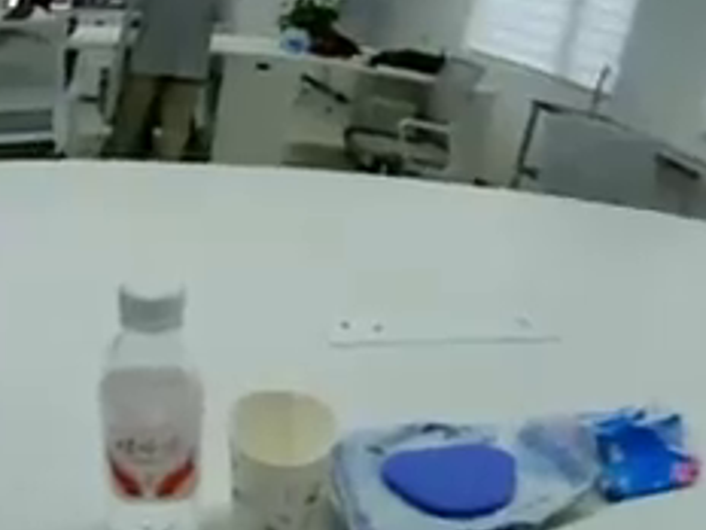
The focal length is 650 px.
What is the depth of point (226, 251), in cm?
76.9
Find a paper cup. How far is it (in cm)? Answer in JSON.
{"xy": [284, 431], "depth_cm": 38.1}
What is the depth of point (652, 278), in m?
1.07
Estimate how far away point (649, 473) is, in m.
0.56
